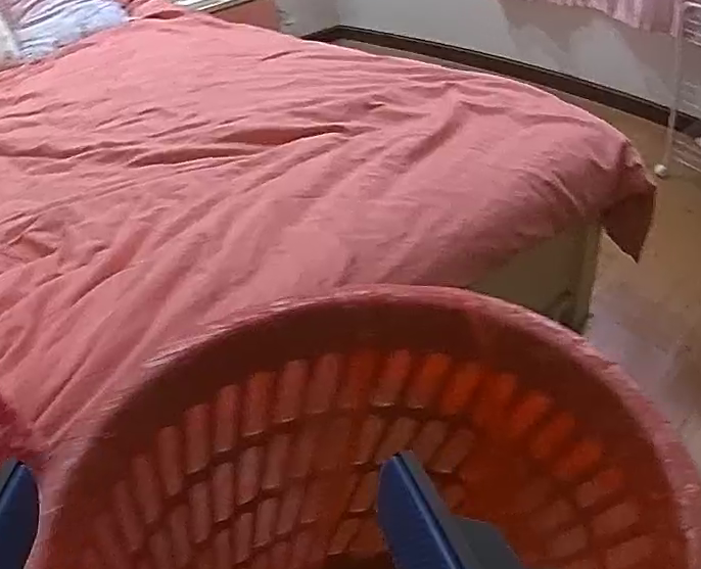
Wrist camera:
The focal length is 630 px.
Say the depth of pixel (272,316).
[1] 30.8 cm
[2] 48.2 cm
1
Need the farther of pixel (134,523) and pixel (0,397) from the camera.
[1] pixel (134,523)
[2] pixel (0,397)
2
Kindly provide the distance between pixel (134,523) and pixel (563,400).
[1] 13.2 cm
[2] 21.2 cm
2
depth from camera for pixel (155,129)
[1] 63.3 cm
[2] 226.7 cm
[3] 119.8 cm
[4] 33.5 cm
3
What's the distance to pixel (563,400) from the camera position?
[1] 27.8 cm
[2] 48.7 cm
1
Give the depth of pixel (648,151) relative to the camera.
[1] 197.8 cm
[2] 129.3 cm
1
